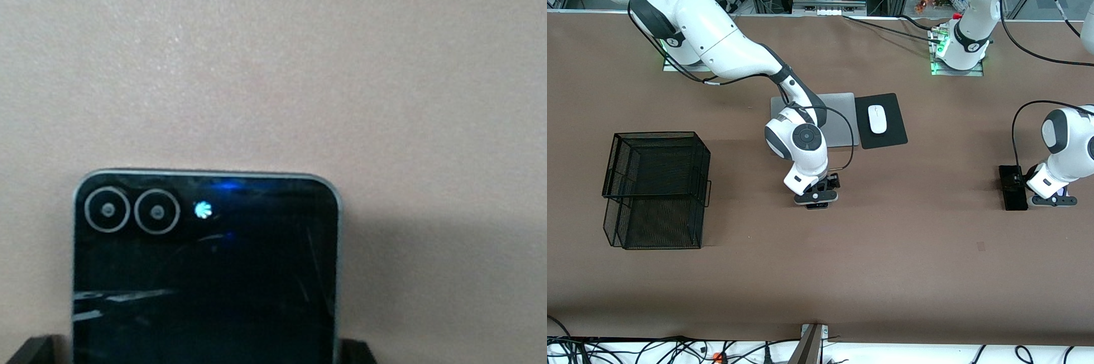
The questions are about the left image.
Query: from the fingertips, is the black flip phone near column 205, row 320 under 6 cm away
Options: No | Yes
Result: Yes
